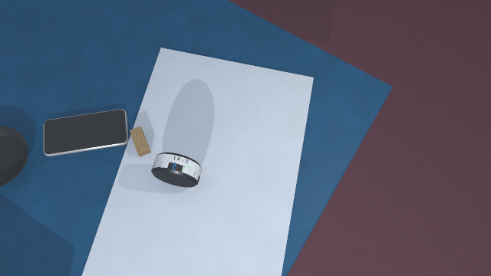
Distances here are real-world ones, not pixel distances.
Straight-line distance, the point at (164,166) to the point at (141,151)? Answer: ~4 inches.
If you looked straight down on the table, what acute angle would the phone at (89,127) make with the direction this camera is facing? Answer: ~74 deg.
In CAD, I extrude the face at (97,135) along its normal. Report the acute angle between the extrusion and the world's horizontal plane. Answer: ~90 deg.
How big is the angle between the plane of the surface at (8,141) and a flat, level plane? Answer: ~1 deg.
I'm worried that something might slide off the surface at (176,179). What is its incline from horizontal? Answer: ~90 deg.
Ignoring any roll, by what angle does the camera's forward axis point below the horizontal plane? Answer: ~66 deg.
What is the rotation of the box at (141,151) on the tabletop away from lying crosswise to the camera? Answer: ~66 deg.
